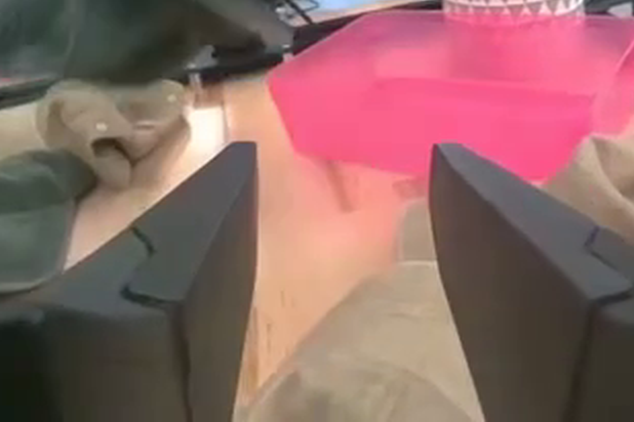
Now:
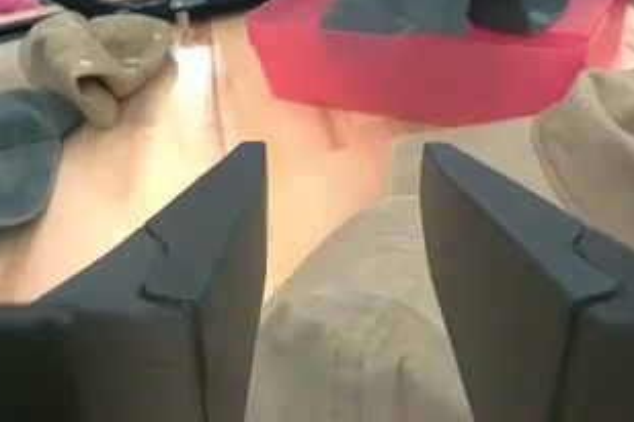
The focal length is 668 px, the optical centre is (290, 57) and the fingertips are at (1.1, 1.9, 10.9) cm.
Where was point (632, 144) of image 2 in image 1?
out of view
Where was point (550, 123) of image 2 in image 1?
[554, 189]
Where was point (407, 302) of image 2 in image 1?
[416, 370]
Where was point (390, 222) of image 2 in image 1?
[401, 288]
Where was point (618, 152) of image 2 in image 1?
[620, 218]
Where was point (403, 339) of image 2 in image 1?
[411, 408]
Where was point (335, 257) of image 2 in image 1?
[346, 321]
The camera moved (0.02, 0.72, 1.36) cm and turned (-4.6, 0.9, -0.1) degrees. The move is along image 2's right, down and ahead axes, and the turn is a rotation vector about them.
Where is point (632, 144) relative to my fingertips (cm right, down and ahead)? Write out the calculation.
Match in image 1: out of view, so can't triangulate
Estimated depth ≈ 27.8 cm
Right of the camera ≈ 14.4 cm
Down from the camera ≈ 3.7 cm
From the fingertips = (right, down, depth) - fingertips = (14.4, 3.7, 27.8) - (1.1, 1.9, 10.9) = (13.3, 1.8, 16.9) cm
Between the fingers? no
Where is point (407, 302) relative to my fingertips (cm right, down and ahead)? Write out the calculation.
Match in image 1: (416, 370)
Lens distortion: small
With the camera's turn undone = (416, 370) rotated by (4.6, -0.9, 0.1) degrees = (401, 306)
Disparity in x = 401 - 407 = -6 px, too small to triangulate
Estimated depth ≈ 25.1 cm
Right of the camera = (x - centre x) * depth / focal length = (407 - 290) * 25.1 / 668 = 4.4 cm
Down from the camera = (y - centre y) * depth / focal length = (302 - 57) * 25.1 / 668 = 9.2 cm
From the fingertips = (right, down, depth) - fingertips = (4.4, 9.2, 25.1) - (1.1, 1.9, 10.9) = (3.3, 7.3, 14.2) cm
Between the fingers? no
